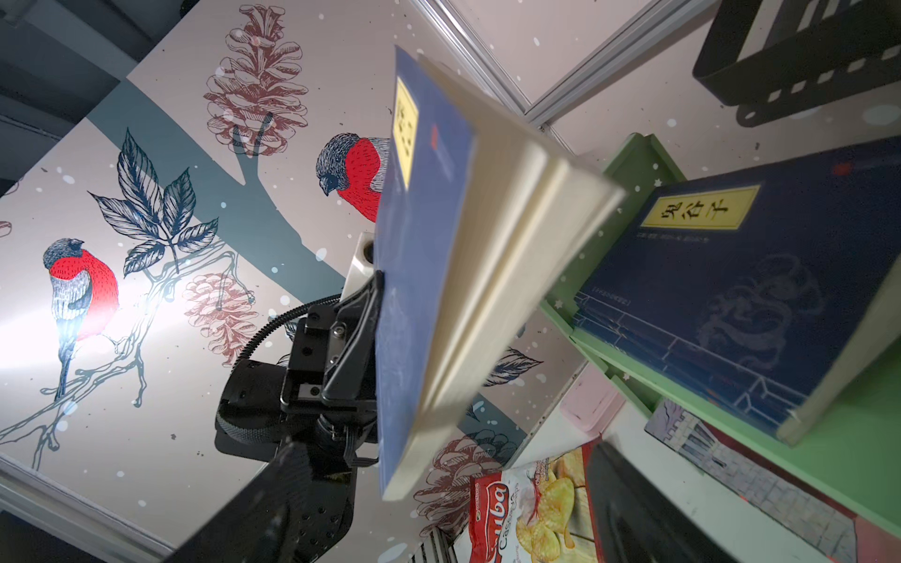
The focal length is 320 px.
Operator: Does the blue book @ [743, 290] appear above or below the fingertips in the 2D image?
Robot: In the 2D image, the blue book @ [743, 290] is above the fingertips.
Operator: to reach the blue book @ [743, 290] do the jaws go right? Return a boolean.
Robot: True
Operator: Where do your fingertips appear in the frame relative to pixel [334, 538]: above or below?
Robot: In the frame, the fingertips are above pixel [334, 538].
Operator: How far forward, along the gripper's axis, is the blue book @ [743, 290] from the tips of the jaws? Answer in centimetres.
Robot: The blue book @ [743, 290] is 10.2 centimetres ahead.
